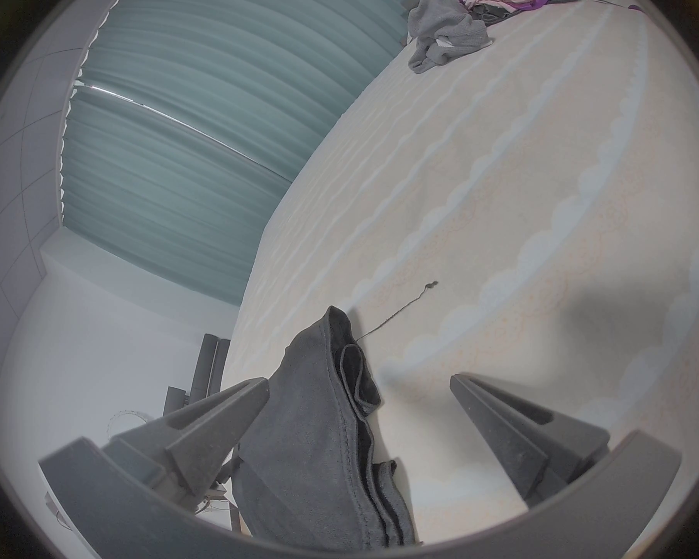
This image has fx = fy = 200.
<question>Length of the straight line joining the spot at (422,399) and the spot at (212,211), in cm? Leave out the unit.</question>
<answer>193.7</answer>
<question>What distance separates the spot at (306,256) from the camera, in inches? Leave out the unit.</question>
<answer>13.2</answer>
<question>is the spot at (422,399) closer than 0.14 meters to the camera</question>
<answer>yes</answer>
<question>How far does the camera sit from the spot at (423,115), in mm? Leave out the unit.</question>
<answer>216</answer>
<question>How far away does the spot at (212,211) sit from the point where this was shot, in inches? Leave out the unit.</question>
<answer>57.6</answer>
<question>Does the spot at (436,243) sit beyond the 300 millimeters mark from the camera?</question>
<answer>no</answer>
